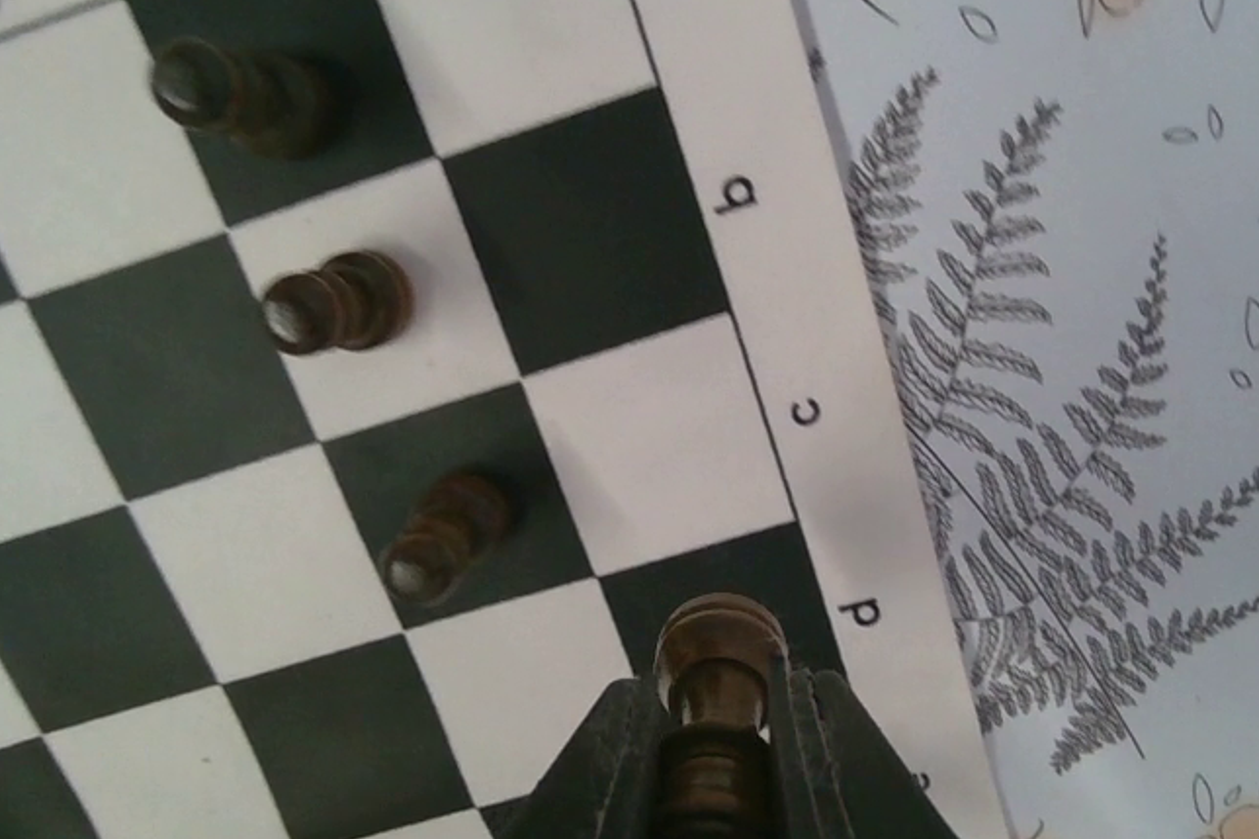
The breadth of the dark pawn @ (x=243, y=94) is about 0.013 metres.
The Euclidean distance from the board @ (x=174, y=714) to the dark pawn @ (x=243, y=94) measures 0.114 metres.
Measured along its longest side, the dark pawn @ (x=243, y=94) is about 0.026 metres.
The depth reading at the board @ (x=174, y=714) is 0.155 metres.
